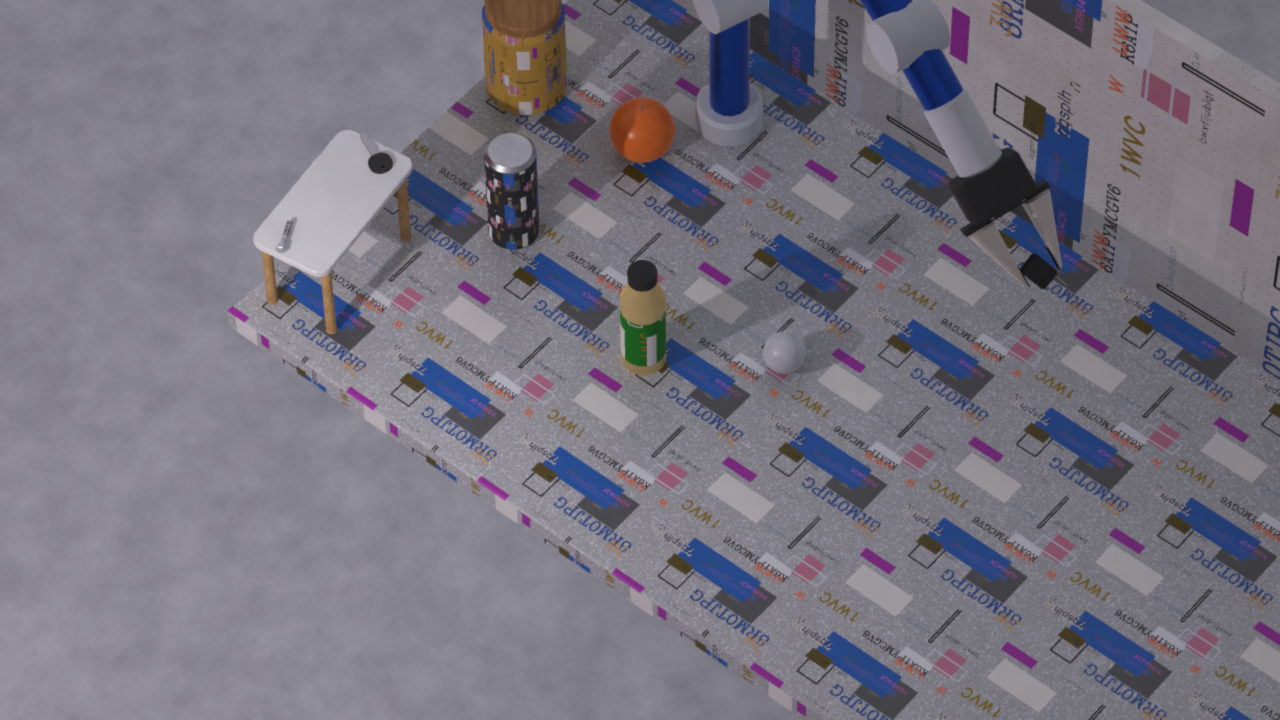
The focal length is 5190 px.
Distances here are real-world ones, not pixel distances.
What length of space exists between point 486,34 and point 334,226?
296 mm

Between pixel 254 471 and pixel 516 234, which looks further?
pixel 254 471

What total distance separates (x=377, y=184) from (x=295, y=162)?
3.638 ft

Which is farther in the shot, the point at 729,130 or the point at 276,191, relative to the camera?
the point at 276,191

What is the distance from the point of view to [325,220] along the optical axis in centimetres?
522.5

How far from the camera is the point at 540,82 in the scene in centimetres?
540.7

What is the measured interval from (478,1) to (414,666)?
99.7 cm

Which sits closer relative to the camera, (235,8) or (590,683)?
(590,683)

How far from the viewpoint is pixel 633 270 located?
514.8 cm

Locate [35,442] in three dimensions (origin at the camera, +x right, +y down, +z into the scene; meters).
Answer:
(-0.710, 0.097, 6.099)

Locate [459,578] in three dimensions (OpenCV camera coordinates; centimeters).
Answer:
(-20.8, 25.2, 597.7)

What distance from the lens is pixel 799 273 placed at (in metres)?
5.323

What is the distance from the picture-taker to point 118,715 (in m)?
5.870

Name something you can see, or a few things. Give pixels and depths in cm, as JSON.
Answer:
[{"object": "bottle", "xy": [643, 320], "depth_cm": 517.3}, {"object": "ball", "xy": [784, 352], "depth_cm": 521.4}]

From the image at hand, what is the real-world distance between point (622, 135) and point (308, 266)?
388 mm

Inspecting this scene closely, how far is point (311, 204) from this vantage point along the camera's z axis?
523.8 cm

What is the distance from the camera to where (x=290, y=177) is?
6334 millimetres

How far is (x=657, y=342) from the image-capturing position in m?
5.211
